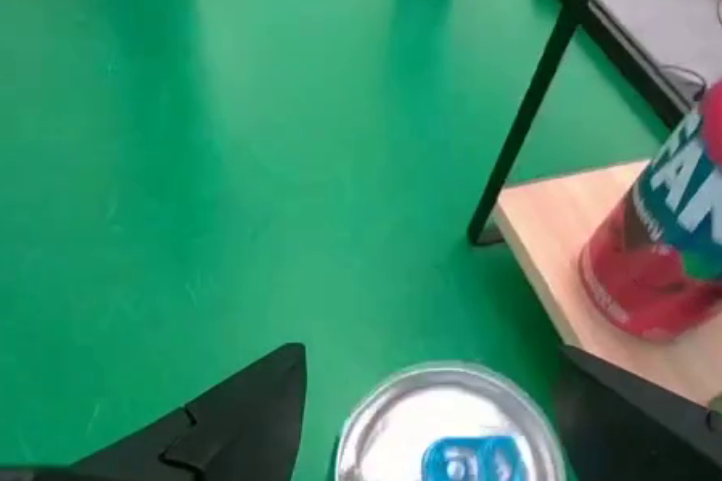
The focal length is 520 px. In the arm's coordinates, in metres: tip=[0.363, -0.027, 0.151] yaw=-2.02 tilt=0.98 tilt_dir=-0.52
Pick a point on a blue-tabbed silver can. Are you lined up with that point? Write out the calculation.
Blue-tabbed silver can: pixel (446, 478)
Spot straight below the gripper: (417, 400)
Gap right in the picture ≈ 0.006 m
Gap up in the picture ≈ -0.018 m
Picture right, in the arm's axes = (cos(yaw), sin(yaw)) = (cos(-2.02), sin(-2.02)) = (-0.434, -0.901)
Picture up, in the arm's axes = (-sin(yaw), cos(yaw)) = (0.901, -0.434)
Move = gap right * picture right + gap up * picture up = 0.006 * (-0.434, -0.901) + (-0.018) * (0.901, -0.434) = (-0.019, 0.002) m
New position = tip + move = (0.363, -0.027) + (-0.019, 0.002) = (0.344, -0.025) m
Distance to move = sqrt((-0.019)^2 + 0.002^2) = 0.019 m
Lined up (within 0.02 m)? 0.019 < 0.02, so yes
